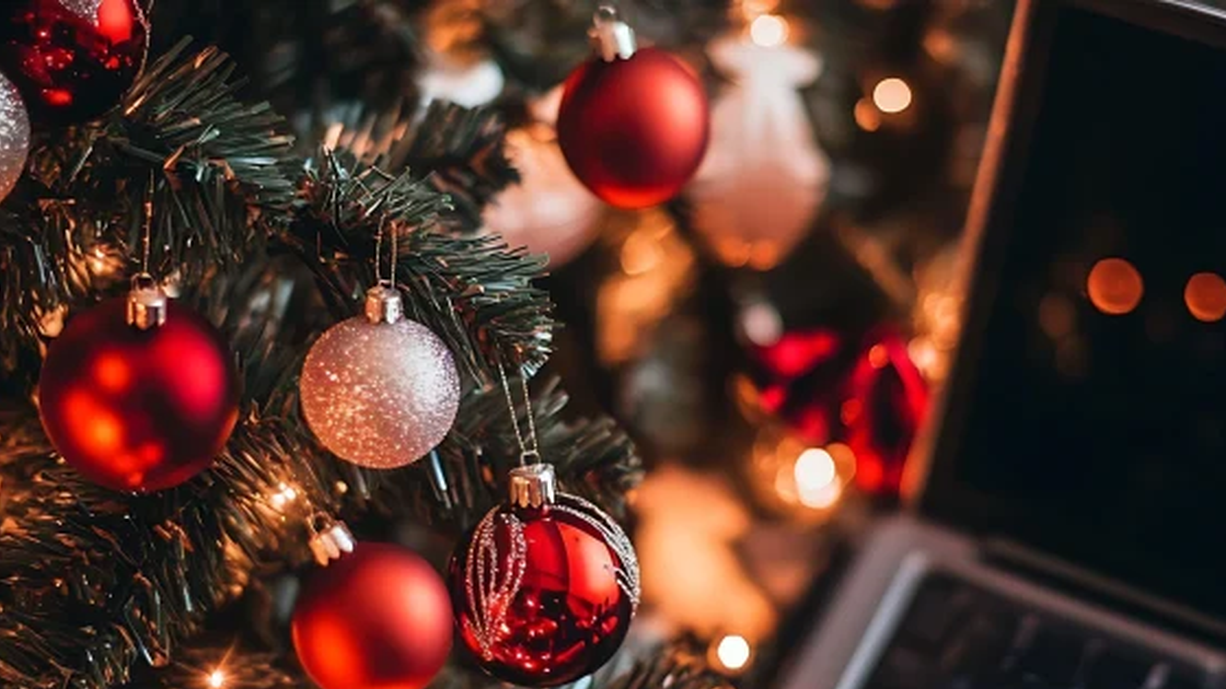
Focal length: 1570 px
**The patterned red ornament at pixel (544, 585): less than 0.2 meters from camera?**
no

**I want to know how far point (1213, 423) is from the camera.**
0.701 meters

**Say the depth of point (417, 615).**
0.505 meters

